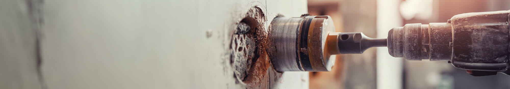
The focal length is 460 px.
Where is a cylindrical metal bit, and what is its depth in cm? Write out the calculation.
Location: (300, 43)
Opposite edges: (268, 45), (325, 42)
Size in pixels = sqrt((325 - 268)**2 + (45 - 42)**2) = 57 px
Physical size ~ 6.6 cm
Distance = focal length * physical size / size in pixels = 460 * 6.6 / 57 = 53.3 cm
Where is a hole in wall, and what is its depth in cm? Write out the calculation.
Location: (250, 48)
Opposite edges: (249, 85), (253, 6)
Size in pixels = sqrt((253 - 249)**2 + (85 - 6)**2) = 79 px
Physical size ~ 8.8 cm
Distance = focal length * physical size / size in pixels = 460 * 8.8 / 79 = 51.2 cm
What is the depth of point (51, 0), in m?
0.283
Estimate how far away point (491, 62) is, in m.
0.470
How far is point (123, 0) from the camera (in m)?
0.319
